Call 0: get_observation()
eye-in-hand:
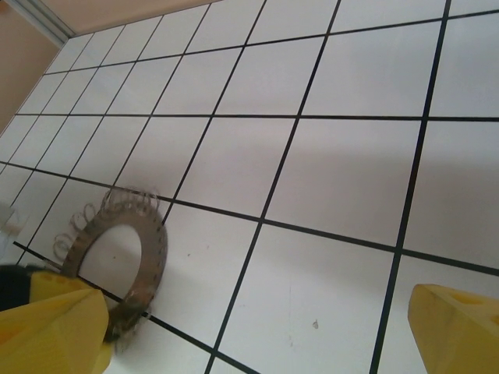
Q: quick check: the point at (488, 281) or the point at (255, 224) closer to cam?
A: It's the point at (488, 281).
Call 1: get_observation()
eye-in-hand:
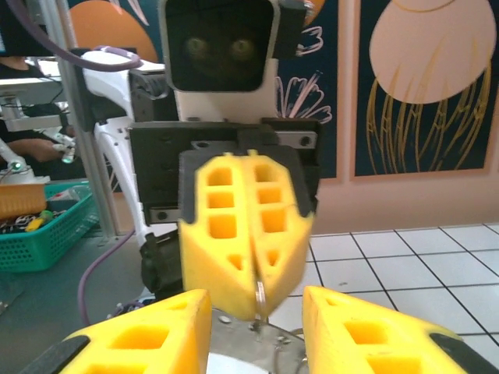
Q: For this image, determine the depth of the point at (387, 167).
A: About 73.3 cm from the camera.
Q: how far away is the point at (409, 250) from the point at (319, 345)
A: Best guess: 63.9 cm.
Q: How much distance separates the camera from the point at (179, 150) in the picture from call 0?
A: Somewhere near 32.8 cm.
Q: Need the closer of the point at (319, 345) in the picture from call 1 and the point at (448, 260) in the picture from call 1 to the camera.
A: It's the point at (319, 345) in the picture from call 1.
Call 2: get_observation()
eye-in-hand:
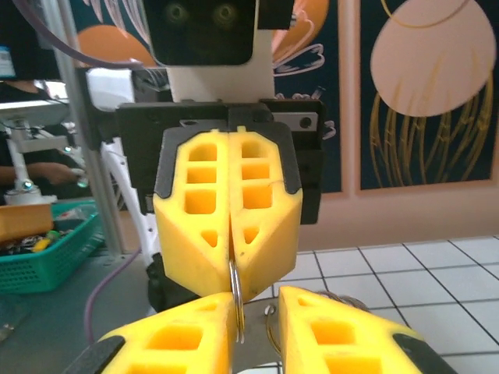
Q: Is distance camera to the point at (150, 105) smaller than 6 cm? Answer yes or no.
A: no
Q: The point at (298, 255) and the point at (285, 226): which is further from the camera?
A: The point at (298, 255) sits farther back.
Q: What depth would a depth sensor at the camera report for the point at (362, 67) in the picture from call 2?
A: That's 66.1 cm.
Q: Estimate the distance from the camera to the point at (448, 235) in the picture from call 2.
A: Looks like 74.9 cm.
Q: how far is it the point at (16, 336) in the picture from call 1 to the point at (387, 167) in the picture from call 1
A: Somewhere around 79.4 cm.
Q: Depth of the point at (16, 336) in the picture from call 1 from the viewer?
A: Roughly 48.1 cm from the viewpoint.
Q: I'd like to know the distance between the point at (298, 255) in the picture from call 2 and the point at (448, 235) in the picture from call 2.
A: Close to 38.4 cm.
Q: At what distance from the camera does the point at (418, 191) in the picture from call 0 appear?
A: Around 20.0 cm.
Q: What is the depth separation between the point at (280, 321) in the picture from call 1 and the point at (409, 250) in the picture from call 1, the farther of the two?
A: Roughly 15.5 cm.
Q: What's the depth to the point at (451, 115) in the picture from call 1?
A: The point at (451, 115) in the picture from call 1 sits about 69.2 cm away.
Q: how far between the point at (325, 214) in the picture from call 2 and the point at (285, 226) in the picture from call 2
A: It's about 68.1 cm.
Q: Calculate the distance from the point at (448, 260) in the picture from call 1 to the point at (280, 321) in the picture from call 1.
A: Estimated: 35.5 cm.
